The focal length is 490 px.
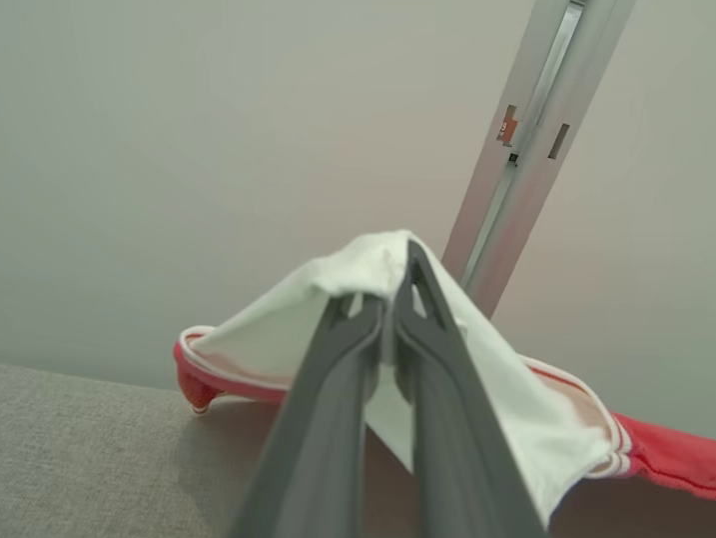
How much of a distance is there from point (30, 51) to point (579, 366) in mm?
647

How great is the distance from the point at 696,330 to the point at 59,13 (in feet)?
2.402

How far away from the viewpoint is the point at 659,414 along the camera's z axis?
2.078ft

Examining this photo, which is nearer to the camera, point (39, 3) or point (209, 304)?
point (39, 3)

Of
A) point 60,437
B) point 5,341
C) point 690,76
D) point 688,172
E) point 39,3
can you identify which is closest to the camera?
point 60,437

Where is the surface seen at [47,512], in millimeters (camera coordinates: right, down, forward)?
(-104, 82, 169)

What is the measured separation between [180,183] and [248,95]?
10.7 centimetres

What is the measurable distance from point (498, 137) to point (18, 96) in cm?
43.1

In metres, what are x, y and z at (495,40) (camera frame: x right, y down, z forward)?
(0.122, -0.203, 0.413)

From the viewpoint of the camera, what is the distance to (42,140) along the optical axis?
0.428m

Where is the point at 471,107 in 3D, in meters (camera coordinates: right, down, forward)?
(0.106, -0.150, 0.440)

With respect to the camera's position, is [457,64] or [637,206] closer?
[457,64]

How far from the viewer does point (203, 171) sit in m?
0.452

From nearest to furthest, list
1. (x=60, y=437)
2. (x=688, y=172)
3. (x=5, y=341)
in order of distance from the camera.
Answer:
(x=60, y=437) < (x=688, y=172) < (x=5, y=341)

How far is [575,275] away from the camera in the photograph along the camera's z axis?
526 millimetres

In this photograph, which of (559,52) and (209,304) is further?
(209,304)

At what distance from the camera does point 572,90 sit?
431 mm

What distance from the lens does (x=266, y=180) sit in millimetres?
460

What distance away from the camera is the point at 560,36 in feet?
1.363

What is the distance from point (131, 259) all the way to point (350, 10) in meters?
0.317

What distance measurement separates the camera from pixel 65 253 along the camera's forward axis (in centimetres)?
48.2

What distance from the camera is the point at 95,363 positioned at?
546mm

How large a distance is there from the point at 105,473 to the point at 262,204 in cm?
31.5
